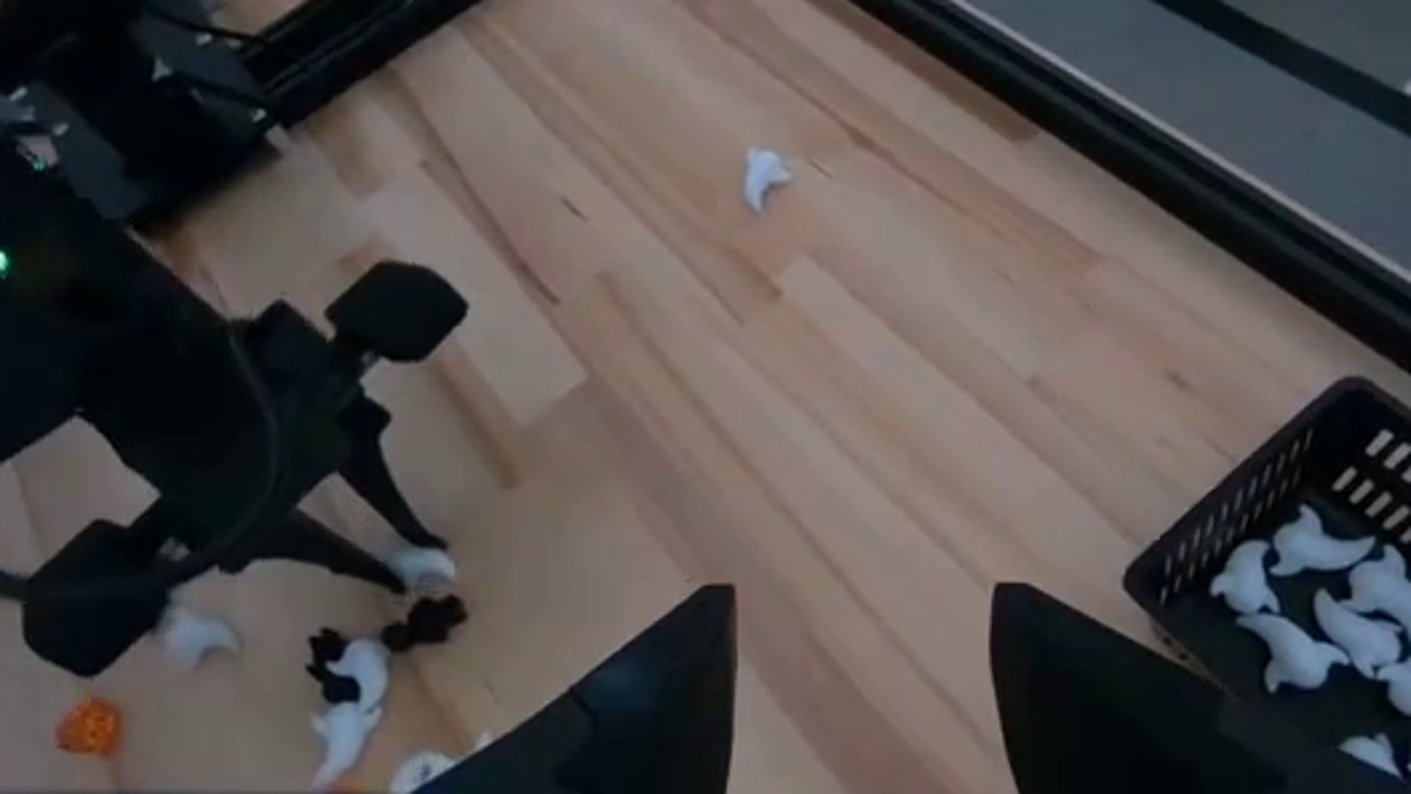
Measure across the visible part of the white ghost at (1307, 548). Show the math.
True size ≈ 2.6 cm
Opposite edges: (1276, 533), (1345, 568)
Size in pixels = √((1345 - 1276)² + (568 - 533)²) = 77 px
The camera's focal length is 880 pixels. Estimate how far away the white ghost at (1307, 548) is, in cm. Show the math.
Depth = focal length × true size / size in pixels = 880 × 2.6 / 77 = 29.7 cm
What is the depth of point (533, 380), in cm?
42.8
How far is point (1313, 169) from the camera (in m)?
1.432
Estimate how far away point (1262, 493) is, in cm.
30.8
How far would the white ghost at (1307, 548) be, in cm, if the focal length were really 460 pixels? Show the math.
Depth = focal length × true size / size in pixels = 460 × 2.6 / 77 = 15.5 cm
